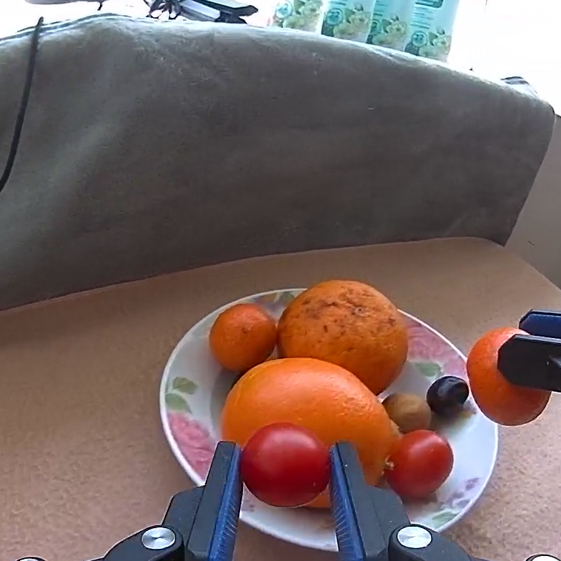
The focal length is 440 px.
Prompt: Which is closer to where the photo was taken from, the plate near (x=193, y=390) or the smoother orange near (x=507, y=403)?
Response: the smoother orange

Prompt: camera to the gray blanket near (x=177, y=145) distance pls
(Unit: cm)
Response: around 23.9 cm

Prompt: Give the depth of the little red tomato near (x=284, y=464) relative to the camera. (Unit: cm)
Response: around 10.9 cm

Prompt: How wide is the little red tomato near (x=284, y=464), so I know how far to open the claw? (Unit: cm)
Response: around 2.3 cm

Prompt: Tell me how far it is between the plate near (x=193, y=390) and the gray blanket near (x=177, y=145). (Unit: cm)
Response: around 14.4 cm

